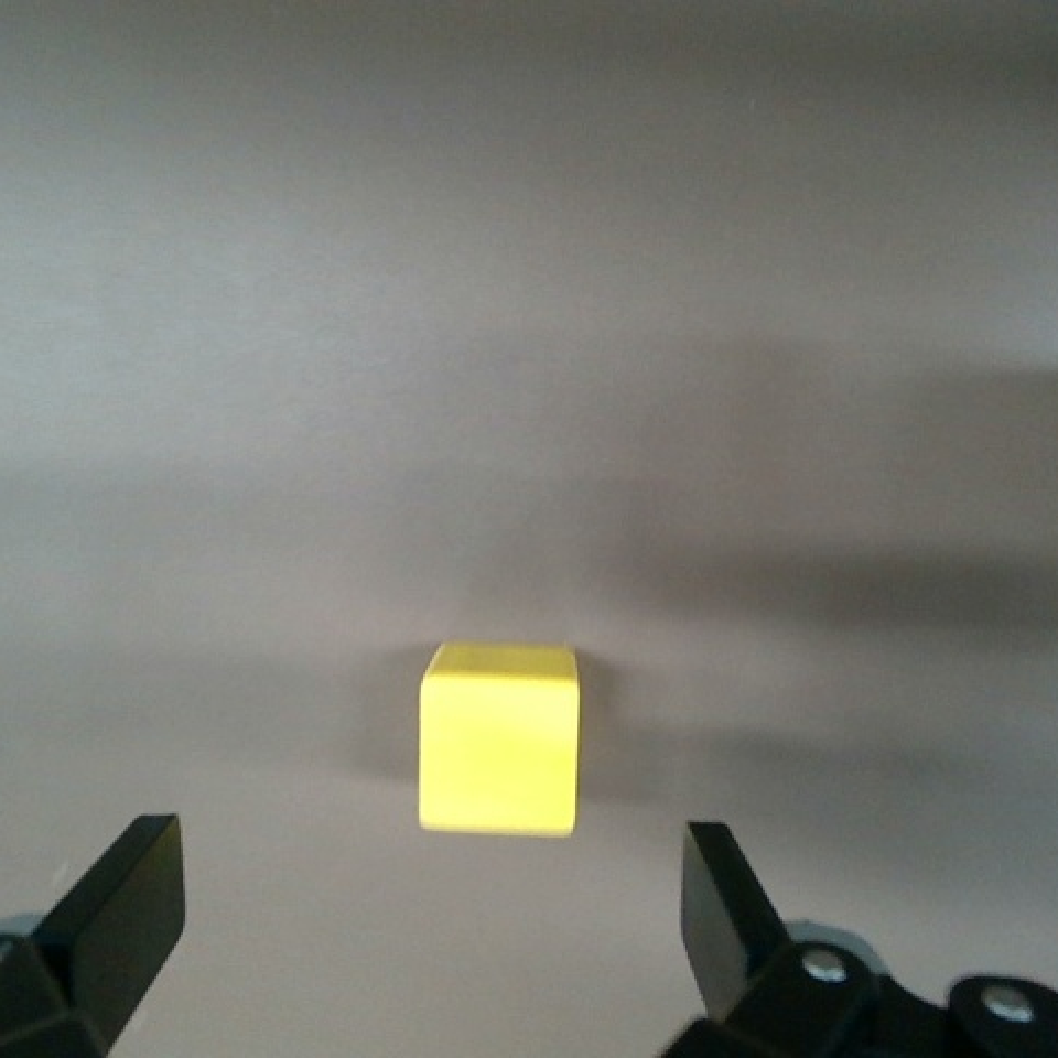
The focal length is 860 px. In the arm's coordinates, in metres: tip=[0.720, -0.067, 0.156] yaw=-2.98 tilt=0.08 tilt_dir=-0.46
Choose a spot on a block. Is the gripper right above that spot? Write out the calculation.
Block: pixel (499, 704)
Going straight down, the gripper lands at: (481, 702)
Error right in the picture ≈ 0.006 m
Error up in the picture ≈ -0.001 m
Picture right, in the arm's axes = (cos(yaw), sin(yaw)) = (cos(-2.98), sin(-2.98)) = (-0.987, -0.161)
Picture up, in the arm's axes = (-sin(yaw), cos(yaw)) = (0.161, -0.987)
Move = error right × picture right + error up × picture up = 0.006 × (-0.987, -0.161) + (-0.001) × (0.161, -0.987) = (-0.006, 0.000) m
Goal = tip + move = (0.720, -0.067) + (-0.006, 0.000) = (0.714, -0.067) m
Length of the move = √((-0.006)² + 0.000²) = 0.006 m
Lined up (within 0.02 m)? 0.006 < 0.02, so yes
